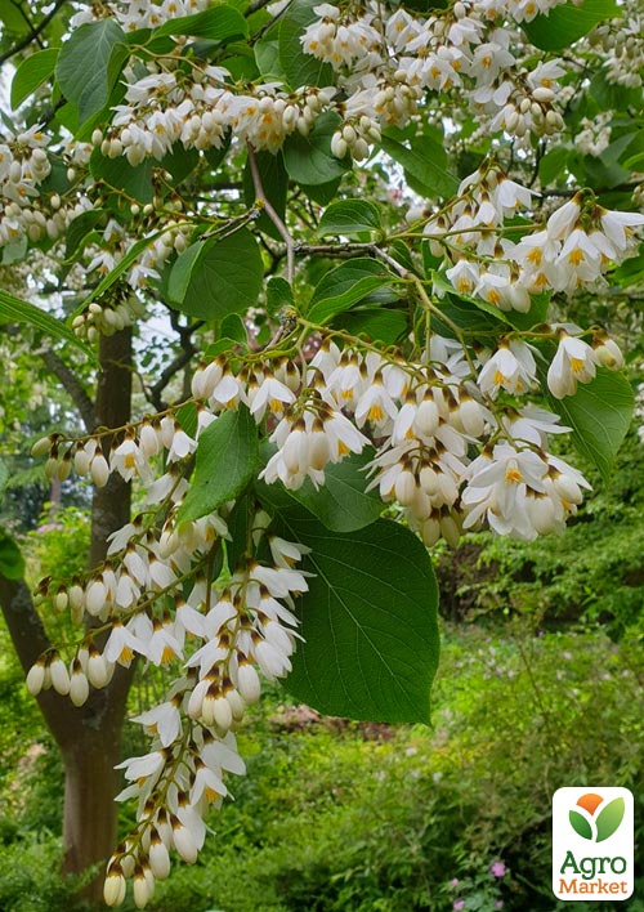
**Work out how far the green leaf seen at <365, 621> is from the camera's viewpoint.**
64.4 centimeters

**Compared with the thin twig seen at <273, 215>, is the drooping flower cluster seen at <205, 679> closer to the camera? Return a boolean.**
True

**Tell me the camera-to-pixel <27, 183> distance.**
96.6 centimeters

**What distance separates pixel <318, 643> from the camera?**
65.0 centimeters

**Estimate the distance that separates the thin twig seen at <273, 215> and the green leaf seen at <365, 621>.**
23.3 centimeters

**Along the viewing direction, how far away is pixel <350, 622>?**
64.5 centimeters

